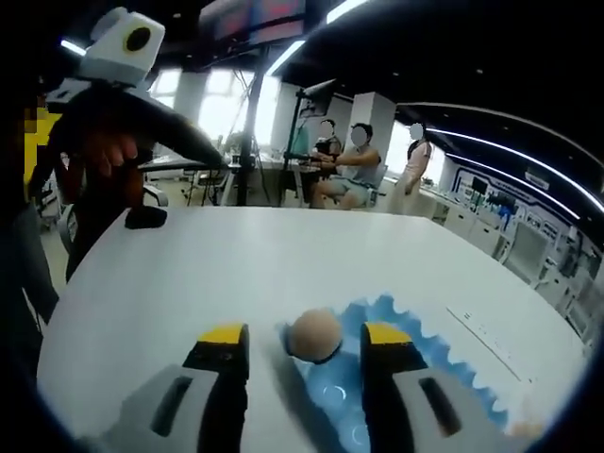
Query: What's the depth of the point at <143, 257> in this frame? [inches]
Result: around 9 in
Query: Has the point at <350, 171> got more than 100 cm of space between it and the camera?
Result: yes
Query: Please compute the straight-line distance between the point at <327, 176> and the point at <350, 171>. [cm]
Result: around 28 cm
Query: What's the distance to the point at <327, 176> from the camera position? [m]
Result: around 2.26 m
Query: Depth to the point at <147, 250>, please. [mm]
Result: around 243 mm
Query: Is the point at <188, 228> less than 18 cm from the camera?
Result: no
